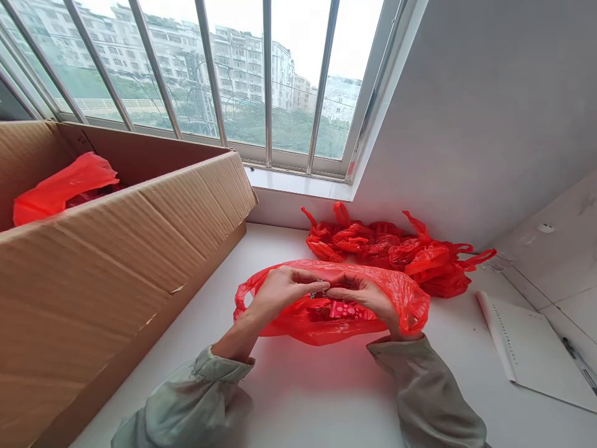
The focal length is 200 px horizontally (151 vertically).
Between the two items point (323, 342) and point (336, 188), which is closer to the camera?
point (323, 342)

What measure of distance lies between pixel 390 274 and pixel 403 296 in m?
0.062

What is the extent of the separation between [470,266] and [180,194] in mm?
543

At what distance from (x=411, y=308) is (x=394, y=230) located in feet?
1.027

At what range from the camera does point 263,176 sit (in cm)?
69.3

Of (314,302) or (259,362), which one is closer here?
(259,362)

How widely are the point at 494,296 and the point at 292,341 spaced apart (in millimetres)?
630

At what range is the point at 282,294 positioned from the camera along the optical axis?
0.843ft

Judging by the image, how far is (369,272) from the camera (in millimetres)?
298

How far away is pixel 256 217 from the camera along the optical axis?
0.652m

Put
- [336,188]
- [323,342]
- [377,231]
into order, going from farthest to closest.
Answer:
[336,188] → [377,231] → [323,342]

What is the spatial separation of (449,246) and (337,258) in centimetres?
30.6

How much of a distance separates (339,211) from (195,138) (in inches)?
22.26

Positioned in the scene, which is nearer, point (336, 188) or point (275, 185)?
point (336, 188)

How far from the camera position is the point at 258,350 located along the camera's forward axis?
331 mm

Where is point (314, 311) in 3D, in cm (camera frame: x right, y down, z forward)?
(3.2, 22.1, 37.7)

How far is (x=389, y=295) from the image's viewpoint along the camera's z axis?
0.253 meters

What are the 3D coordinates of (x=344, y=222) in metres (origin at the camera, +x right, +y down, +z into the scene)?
(0.127, -0.006, 0.530)

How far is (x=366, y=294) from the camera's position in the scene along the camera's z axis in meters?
0.273

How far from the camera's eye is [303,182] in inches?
26.50

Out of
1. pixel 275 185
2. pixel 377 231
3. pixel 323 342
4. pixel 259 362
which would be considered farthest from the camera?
pixel 275 185

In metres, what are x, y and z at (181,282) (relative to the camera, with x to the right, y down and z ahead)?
(-0.144, 0.098, 0.290)

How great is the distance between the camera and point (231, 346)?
0.758 feet
